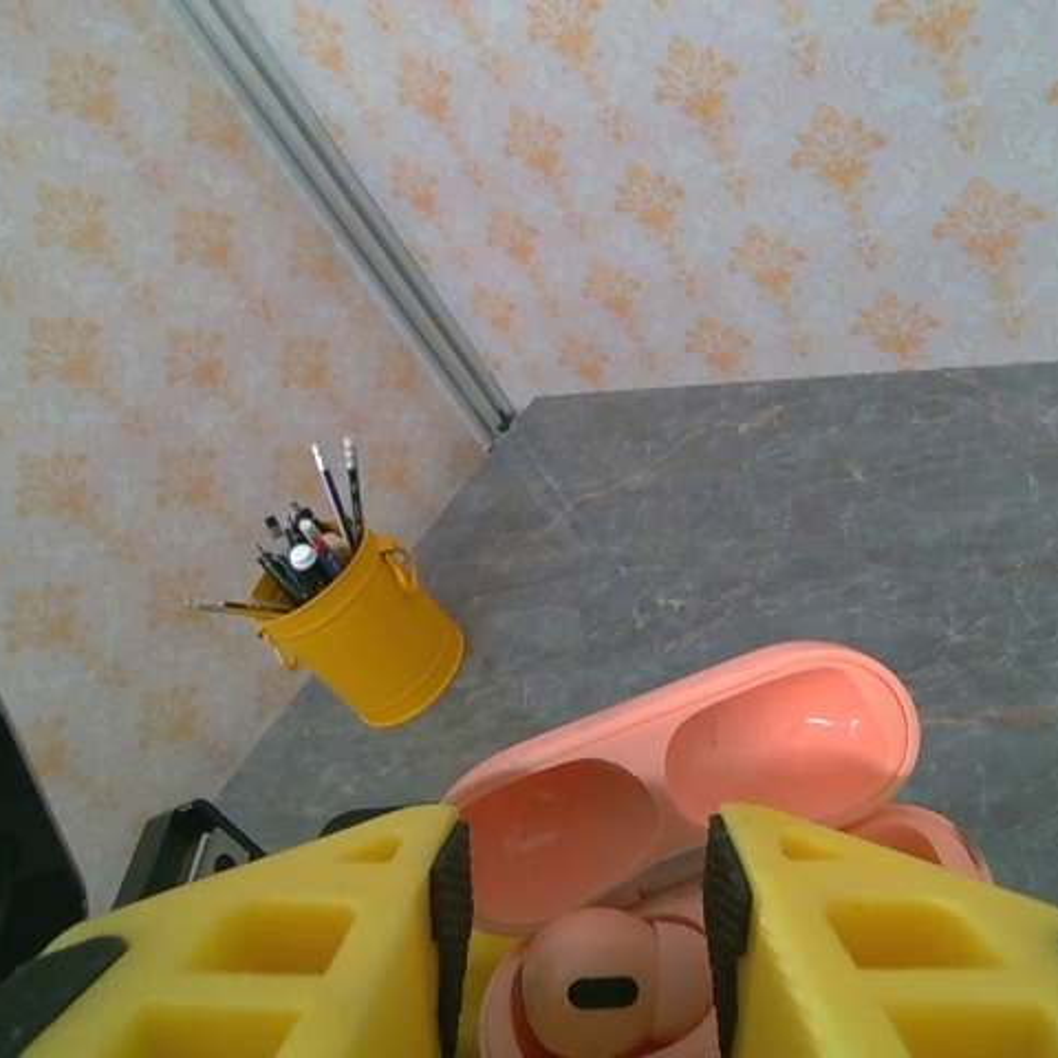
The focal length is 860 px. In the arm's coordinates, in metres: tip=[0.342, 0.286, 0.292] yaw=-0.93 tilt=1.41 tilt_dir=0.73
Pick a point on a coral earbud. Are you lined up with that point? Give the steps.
Coral earbud: pixel (591, 992)
Going straight down, the gripper lands at: (663, 920)
Offset right in the image ≈ -0.011 m
Offset up in the image ≈ -0.005 m
Image right, in the arm's axes = (cos(yaw), sin(yaw)) = (cos(-0.93), sin(-0.93)) = (0.598, -0.802)
Image up, in the arm's axes = (-sin(yaw), cos(yaw)) = (0.802, 0.598)
Move = offset right × image right + offset up × image up = -0.011 × (0.598, -0.802) + (-0.005) × (0.802, 0.598) = (-0.011, 0.006) m
Target = tip + move = (0.342, 0.286) + (-0.011, 0.006) = (0.331, 0.292) m
Length of the move = √((-0.011)² + 0.006²) = 0.013 m
Lined up (within 0.02 m)? 0.013 < 0.02, so yes
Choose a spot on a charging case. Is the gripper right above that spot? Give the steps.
Charging case: pixel (757, 761)
Going straight down, the gripper lands at: (663, 920)
Offset right in the image ≈ 0.017 m
Offset up in the image ≈ 0.012 m
Image right, in the arm's axes = (cos(yaw), sin(yaw)) = (cos(-0.93), sin(-0.93)) = (0.598, -0.802)
Image up, in the arm's axes = (-sin(yaw), cos(yaw)) = (0.802, 0.598)
Move = offset right × image right + offset up × image up = 0.017 × (0.598, -0.802) + 0.012 × (0.802, 0.598) = (0.020, -0.006) m
Target = tip + move = (0.342, 0.286) + (0.020, -0.006) = (0.362, 0.280) m
Length of the move = √(0.020² + (-0.006)²) = 0.021 m
Lined up (within 0.02 m)? 0.021 ≥ 0.02, so no
